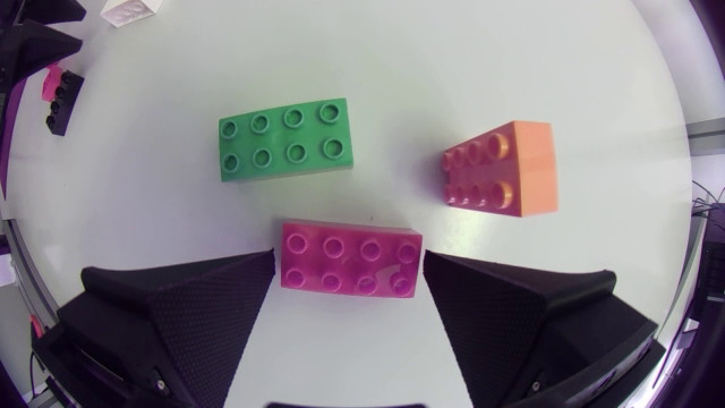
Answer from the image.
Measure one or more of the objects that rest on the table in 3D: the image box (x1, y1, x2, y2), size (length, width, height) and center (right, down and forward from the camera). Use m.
- orange toy brick: [442, 121, 557, 216], [0.030, 0.024, 0.063], [0.053, -0.013, 0.101] m

